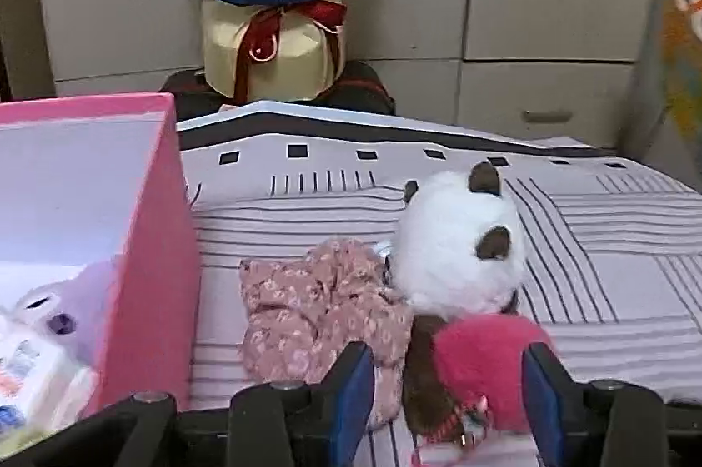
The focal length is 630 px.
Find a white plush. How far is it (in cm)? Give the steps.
Location: (438, 266)
Opposite edges: (458, 172), (458, 316)
Size in the image = 316 - 172 = 144 px
True size ~ 7.2 cm
Depth = focal length * true size / size in the image = 630 * 7.2 / 144 = 31.5 cm
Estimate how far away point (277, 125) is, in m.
0.49
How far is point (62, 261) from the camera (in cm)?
31.3
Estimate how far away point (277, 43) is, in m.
0.73
